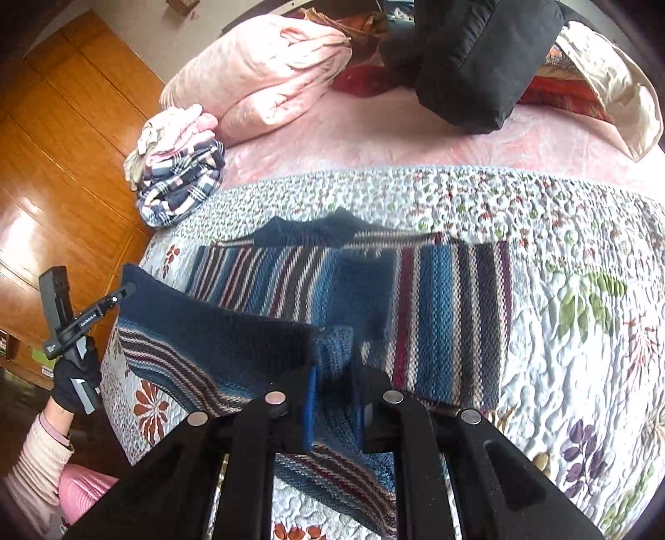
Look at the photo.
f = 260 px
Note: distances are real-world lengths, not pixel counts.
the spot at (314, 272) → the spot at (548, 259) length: 28.4 centimetres
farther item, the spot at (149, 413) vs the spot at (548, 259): the spot at (149, 413)
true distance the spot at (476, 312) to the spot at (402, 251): 10.9 centimetres
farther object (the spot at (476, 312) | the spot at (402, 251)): the spot at (402, 251)
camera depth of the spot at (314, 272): 31.3 centimetres
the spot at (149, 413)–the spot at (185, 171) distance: 61.9 centimetres
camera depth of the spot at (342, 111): 56.3 centimetres
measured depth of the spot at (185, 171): 58.0 centimetres
